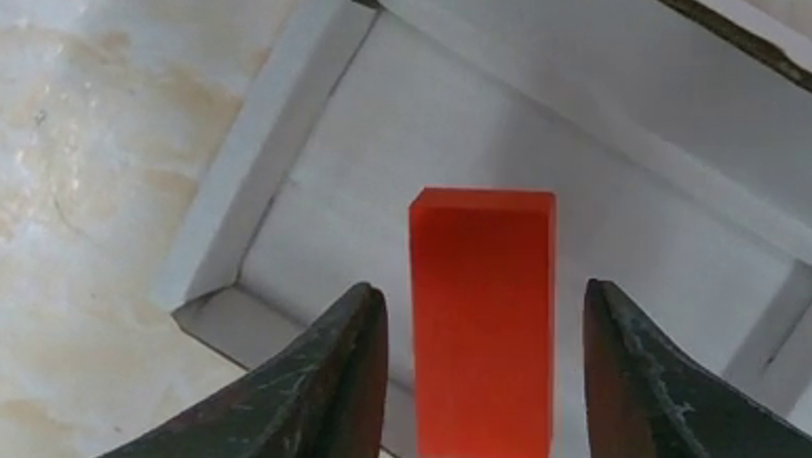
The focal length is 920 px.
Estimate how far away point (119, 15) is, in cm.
21.1
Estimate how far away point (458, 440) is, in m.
0.154
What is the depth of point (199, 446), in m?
0.081
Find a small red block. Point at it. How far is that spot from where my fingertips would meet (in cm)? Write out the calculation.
Where the fingertips would meet: at (484, 299), depth ≈ 14.9 cm
Small red block: at (479, 231), depth ≈ 14.7 cm
Ahead = object depth − fingertip depth = 14.7 − 14.9 = -0.2 cm
Right of the fingertips ≈ -0.1 cm
Down from the fingertips ≈ -1.1 cm
Distance = √(ahead² + right² + down²) = √((-0.2)² + (-0.1)² + (-1.1)²) = 1.1 cm
